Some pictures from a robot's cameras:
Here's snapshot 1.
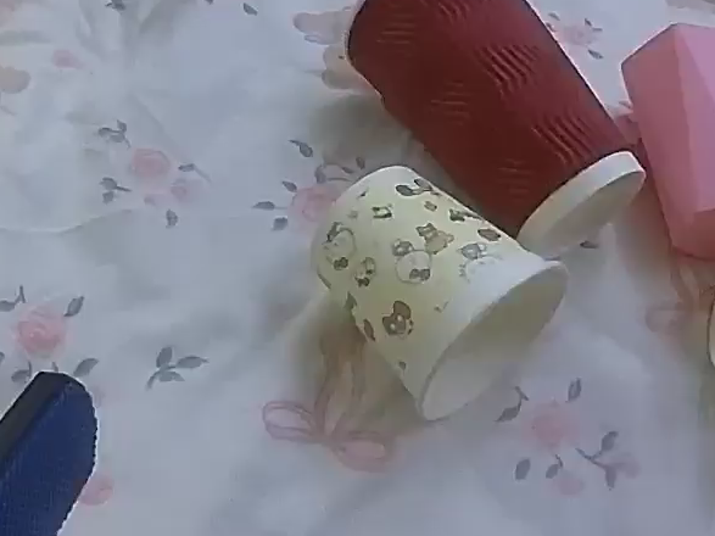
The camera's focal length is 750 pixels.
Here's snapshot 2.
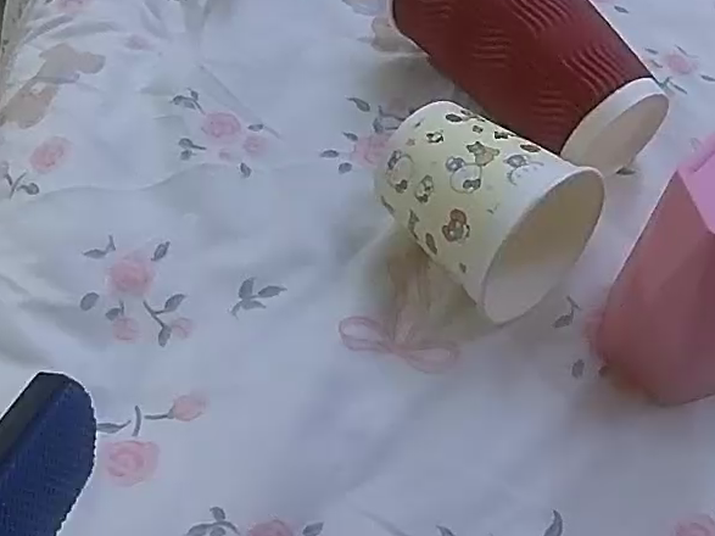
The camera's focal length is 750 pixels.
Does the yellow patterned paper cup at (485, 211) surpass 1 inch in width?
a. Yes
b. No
a. Yes
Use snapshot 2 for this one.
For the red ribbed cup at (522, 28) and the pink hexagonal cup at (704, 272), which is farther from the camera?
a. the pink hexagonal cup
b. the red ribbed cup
b. the red ribbed cup
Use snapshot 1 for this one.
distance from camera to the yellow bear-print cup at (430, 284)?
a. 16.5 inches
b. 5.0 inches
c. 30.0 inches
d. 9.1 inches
d. 9.1 inches
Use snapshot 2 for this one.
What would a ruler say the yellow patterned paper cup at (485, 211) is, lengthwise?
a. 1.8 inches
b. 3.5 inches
b. 3.5 inches
